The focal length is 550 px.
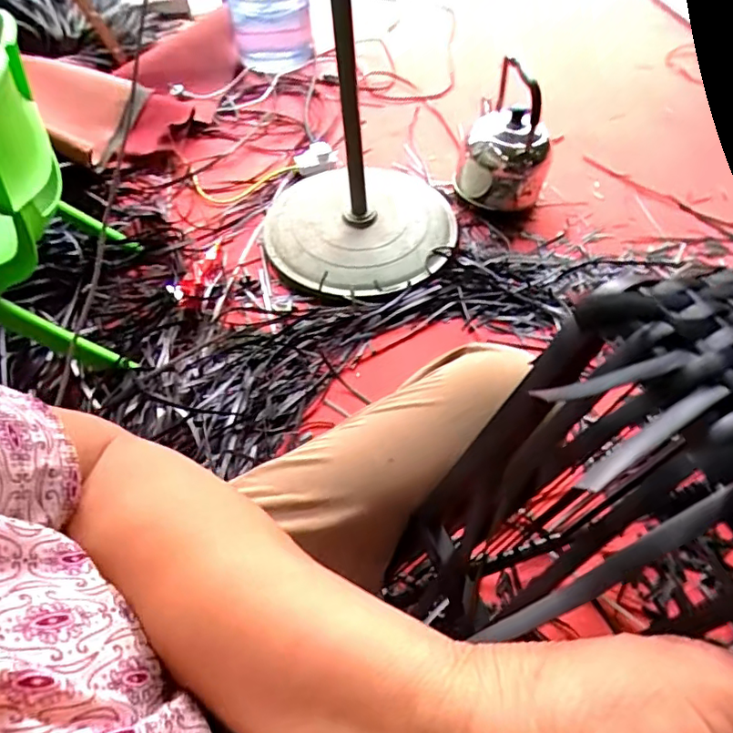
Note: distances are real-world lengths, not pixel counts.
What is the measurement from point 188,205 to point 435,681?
1487 millimetres

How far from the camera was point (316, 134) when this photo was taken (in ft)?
5.15

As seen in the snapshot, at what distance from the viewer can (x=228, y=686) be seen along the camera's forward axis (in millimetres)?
191

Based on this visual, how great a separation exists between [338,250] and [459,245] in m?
0.28

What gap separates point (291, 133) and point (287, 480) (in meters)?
1.49

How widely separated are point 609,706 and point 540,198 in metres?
1.39

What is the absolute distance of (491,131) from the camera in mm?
1262

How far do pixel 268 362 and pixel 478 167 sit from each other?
0.70 m

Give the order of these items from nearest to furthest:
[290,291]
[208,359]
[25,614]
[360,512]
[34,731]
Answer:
[34,731] < [25,614] < [360,512] < [208,359] < [290,291]

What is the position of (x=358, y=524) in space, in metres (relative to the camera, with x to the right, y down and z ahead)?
(-0.006, 0.116, 0.404)

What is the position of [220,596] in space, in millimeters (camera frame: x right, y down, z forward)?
(-52, 83, 197)

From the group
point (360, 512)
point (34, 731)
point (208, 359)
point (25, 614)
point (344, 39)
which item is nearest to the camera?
point (34, 731)

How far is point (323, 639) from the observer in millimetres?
178

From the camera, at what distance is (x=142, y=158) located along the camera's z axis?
59.93 inches

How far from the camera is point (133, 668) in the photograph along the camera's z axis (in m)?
0.20

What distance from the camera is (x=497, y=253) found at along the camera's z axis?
126.2 centimetres

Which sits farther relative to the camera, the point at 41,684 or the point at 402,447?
the point at 402,447

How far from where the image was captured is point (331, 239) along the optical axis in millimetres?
1217

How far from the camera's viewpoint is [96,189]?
1416 mm

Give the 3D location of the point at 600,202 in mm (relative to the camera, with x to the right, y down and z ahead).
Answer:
(606, -425, 1418)

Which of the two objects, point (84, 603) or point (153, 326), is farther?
point (153, 326)

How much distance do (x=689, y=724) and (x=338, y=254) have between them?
3.744 ft

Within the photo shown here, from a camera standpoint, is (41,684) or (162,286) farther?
(162,286)
